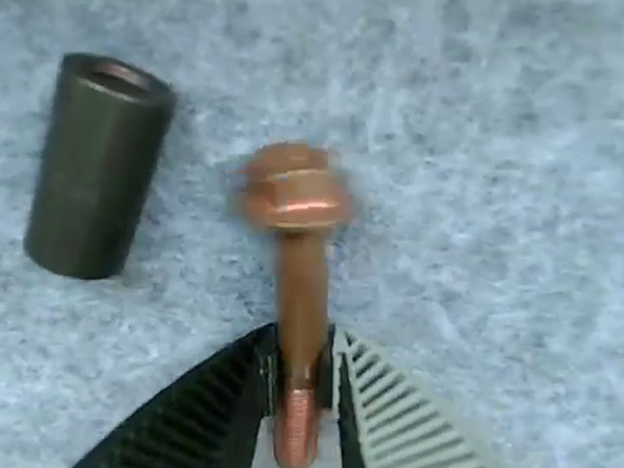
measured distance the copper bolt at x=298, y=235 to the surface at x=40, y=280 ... 0.049 m.
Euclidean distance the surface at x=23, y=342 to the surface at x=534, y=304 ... 0.098 m.
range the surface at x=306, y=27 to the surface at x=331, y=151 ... 0.020 m.
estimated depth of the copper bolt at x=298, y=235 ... 0.097 m.
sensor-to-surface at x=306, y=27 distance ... 0.085 m.
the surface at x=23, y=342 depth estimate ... 0.112 m.
